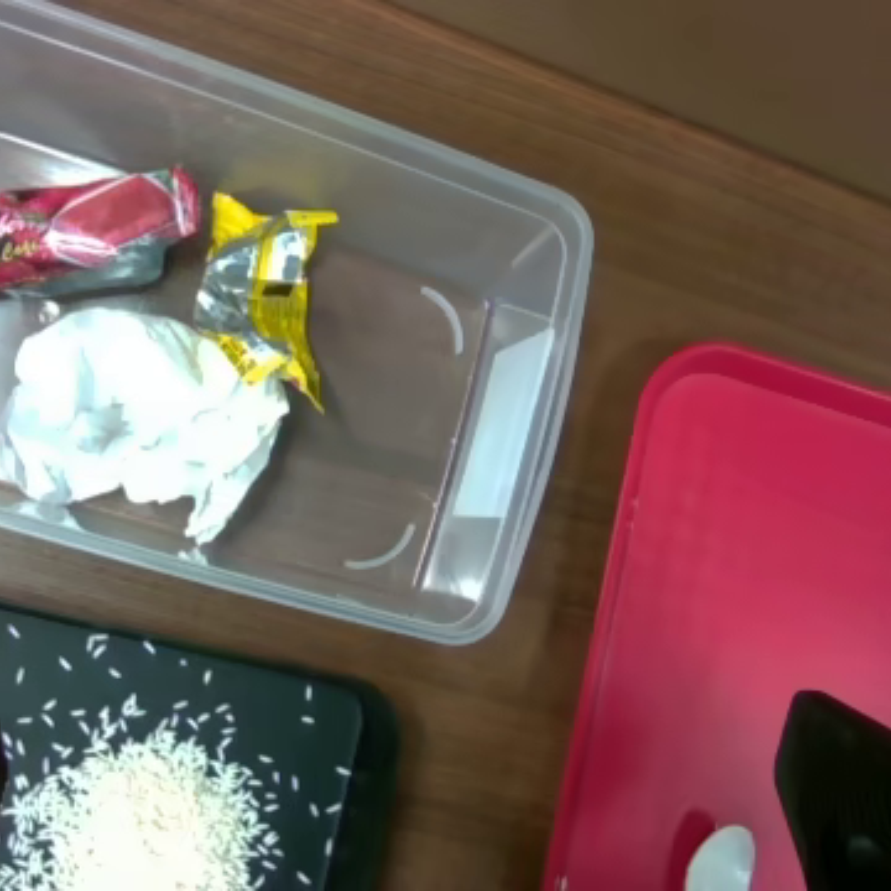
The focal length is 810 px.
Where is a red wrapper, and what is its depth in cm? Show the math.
Location: (75, 236)
Endpoints: (64, 186), (66, 288)
Size in the image = √((66 - 64)² + (288 - 186)²) = 102 px
True size ≈ 4.4 cm
Distance from the camera = focal length × true size / size in the image = 810 × 4.4 / 102 = 34.9 cm
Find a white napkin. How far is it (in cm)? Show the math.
Location: (134, 417)
Endpoints: (19, 386), (267, 453)
Size in the image = √((267 - 19)² + (453 - 386)²) = 257 px
True size ≈ 11.0 cm
Distance from the camera = focal length × true size / size in the image = 810 × 11.0 / 257 = 34.7 cm
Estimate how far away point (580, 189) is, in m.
0.437
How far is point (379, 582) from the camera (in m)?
0.389
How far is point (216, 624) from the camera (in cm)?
37.3
